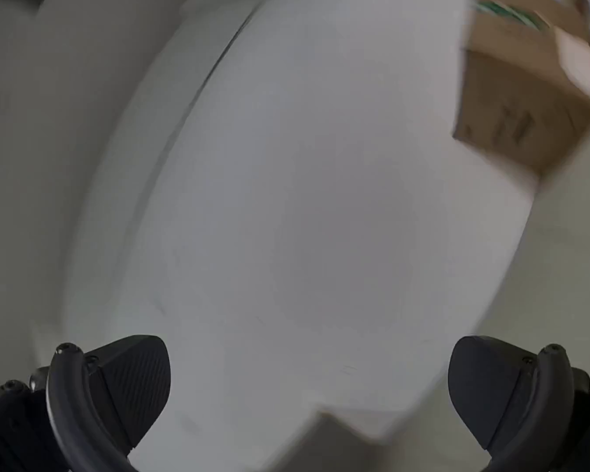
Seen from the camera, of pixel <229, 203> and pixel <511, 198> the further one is pixel <229, 203>.
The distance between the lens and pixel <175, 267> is one hundred seventy-six centimetres.
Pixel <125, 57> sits two hundred twenty-six centimetres from the camera.
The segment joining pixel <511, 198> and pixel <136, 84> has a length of four hundred thirteen centimetres.
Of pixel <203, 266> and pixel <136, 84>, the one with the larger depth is pixel <136, 84>.
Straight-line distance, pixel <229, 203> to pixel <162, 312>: one hundred six centimetres.
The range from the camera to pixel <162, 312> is one hundred seventy-eight centimetres.
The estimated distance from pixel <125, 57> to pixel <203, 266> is three hundred fourteen centimetres.
